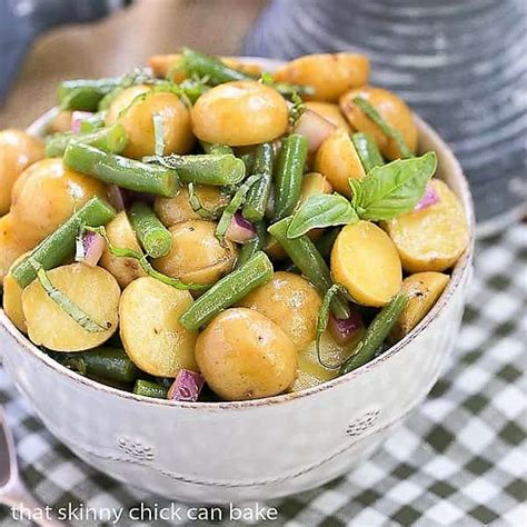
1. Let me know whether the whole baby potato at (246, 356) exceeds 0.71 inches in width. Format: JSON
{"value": true}
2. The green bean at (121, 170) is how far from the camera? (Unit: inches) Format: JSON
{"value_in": 24.1}
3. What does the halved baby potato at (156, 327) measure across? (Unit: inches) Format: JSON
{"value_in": 1.2}
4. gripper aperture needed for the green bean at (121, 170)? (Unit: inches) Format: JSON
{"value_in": 0.4}
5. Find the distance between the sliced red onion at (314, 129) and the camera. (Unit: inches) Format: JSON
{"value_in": 25.3}
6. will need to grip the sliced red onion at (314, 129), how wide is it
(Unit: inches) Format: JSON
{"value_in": 0.5}
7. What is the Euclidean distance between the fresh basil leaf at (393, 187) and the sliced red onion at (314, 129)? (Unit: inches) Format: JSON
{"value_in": 2.1}
